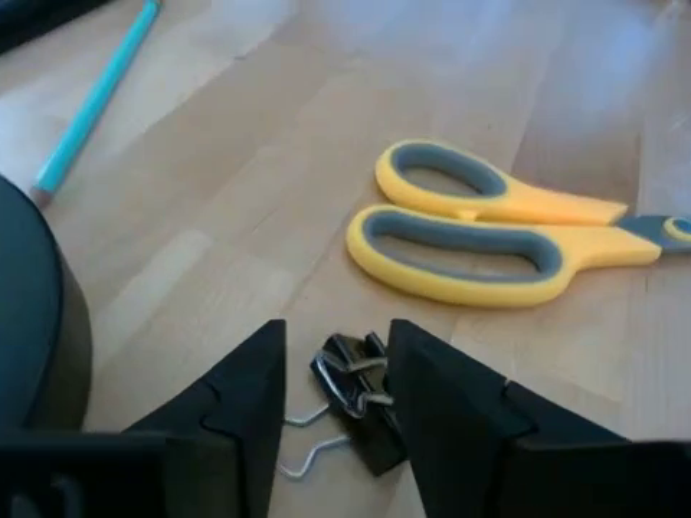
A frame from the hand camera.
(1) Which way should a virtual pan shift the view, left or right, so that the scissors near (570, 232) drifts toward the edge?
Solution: left
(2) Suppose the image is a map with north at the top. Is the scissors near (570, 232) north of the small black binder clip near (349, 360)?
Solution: yes
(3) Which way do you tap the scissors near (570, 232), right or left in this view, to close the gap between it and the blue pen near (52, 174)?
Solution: left
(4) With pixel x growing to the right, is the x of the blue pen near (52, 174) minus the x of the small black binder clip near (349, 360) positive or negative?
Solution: negative
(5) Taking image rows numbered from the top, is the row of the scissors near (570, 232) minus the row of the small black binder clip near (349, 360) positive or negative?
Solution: negative
